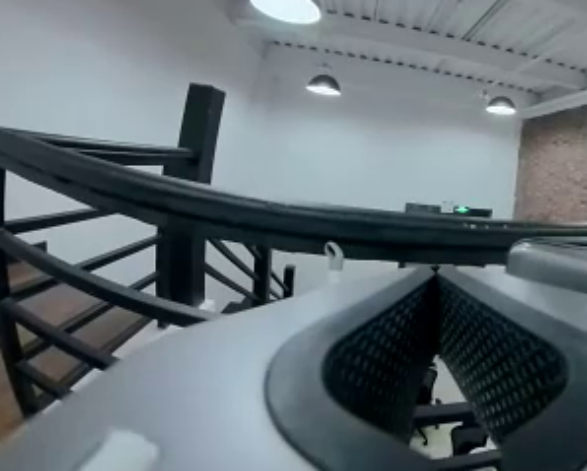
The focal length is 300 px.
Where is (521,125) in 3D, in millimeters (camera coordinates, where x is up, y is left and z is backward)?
(2065, -4580, -4600)

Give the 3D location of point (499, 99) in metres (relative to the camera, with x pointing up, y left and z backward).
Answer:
(2.031, -3.146, -3.553)

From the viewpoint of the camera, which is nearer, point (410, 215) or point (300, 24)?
point (410, 215)

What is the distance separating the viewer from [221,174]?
4.705 meters

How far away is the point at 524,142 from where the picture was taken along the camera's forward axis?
4.705m

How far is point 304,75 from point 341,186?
2.172 metres

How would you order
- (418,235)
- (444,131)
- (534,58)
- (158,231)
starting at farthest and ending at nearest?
(444,131)
(534,58)
(158,231)
(418,235)

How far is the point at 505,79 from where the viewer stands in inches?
156.21

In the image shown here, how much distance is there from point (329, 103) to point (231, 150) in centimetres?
192.5

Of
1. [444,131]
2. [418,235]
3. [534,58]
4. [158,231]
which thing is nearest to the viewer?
[418,235]

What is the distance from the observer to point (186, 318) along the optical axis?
0.591m

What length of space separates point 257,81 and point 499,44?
4.172 meters

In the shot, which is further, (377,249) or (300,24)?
(300,24)

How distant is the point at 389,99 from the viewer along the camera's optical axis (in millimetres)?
4937

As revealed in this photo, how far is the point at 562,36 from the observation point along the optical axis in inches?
77.40

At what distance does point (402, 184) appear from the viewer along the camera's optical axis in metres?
5.285

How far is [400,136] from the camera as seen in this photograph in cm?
507.4

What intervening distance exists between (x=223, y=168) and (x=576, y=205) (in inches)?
219.15

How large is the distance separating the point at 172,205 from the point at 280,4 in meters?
1.932

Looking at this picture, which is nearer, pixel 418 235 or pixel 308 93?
pixel 418 235

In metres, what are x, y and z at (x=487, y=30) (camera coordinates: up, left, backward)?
(2.544, -2.305, -2.573)

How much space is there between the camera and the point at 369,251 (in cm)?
47.9

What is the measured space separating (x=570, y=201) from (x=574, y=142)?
1.031 m
